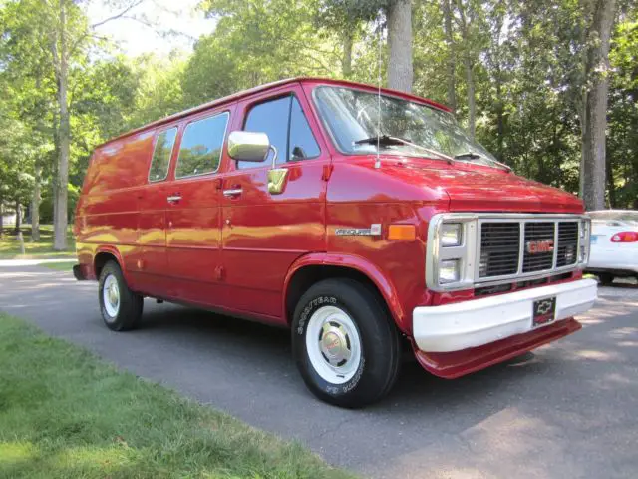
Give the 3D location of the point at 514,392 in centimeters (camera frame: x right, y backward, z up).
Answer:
(144, -382, -112)

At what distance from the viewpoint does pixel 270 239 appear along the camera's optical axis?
401 cm

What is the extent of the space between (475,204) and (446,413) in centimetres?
141

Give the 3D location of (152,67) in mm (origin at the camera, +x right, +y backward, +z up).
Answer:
(-11264, -35125, 11600)

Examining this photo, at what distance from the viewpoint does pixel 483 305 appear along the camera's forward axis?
3139 millimetres

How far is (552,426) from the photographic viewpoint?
10.6ft

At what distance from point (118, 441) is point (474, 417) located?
2.17 meters

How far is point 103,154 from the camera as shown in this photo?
269 inches

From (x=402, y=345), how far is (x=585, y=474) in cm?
131

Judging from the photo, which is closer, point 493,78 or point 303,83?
point 303,83

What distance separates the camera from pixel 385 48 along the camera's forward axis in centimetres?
1243

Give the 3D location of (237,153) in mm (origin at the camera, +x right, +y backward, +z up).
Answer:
(-592, -3793, 628)

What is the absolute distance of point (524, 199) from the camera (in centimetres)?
356

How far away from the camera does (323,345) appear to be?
12.2 feet

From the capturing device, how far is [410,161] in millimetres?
3793

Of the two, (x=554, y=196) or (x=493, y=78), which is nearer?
(x=554, y=196)

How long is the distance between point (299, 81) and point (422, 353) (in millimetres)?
2244

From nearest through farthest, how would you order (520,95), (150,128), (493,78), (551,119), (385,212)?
(385,212) < (150,128) < (520,95) < (493,78) < (551,119)

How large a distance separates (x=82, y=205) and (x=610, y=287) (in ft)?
29.6

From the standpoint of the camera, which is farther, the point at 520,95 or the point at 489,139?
the point at 489,139

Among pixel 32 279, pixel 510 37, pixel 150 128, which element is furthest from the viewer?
pixel 510 37

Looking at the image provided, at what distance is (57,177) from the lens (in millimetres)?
24422

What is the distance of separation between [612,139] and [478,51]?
12160 millimetres
